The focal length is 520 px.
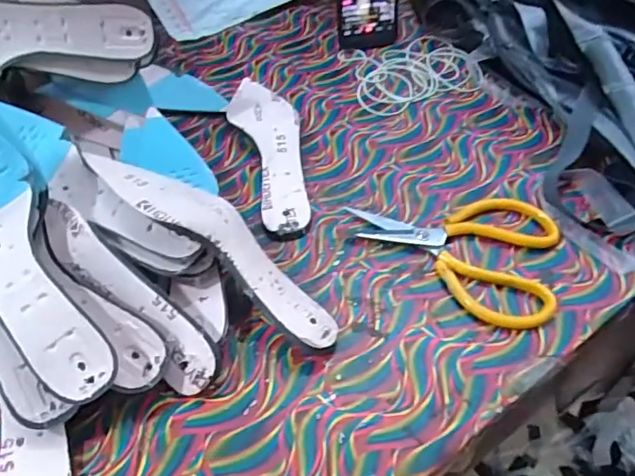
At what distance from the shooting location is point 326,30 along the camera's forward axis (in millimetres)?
700

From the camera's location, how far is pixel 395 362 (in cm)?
40.3

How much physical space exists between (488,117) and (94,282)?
44.2cm

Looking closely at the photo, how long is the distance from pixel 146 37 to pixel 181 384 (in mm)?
308

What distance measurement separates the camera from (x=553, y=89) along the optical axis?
56.2 centimetres

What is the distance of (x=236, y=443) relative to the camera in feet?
1.202

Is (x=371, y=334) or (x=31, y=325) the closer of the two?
(x=31, y=325)

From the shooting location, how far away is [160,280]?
425mm

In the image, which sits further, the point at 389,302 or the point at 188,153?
the point at 188,153

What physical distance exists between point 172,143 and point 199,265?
0.506 feet

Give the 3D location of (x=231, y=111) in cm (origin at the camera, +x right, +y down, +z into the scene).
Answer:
(-9.4, -13.7, 57.0)

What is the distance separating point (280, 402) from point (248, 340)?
2.25 inches

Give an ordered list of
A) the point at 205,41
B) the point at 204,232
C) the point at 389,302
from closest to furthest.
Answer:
the point at 204,232 < the point at 389,302 < the point at 205,41

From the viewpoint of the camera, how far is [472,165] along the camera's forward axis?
1.770 ft

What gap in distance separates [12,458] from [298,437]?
18.9 centimetres

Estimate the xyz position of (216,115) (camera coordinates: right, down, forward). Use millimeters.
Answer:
(-114, -139, 593)

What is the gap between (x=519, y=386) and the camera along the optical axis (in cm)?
39.0

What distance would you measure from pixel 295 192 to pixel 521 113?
28.8 cm

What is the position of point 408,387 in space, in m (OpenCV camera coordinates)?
(0.068, 0.111, 0.390)

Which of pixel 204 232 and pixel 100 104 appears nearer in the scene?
pixel 204 232

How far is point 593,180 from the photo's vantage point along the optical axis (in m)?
0.491

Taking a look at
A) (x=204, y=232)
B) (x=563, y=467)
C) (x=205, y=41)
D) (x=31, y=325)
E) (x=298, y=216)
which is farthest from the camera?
(x=563, y=467)

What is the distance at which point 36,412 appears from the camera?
13.60 inches
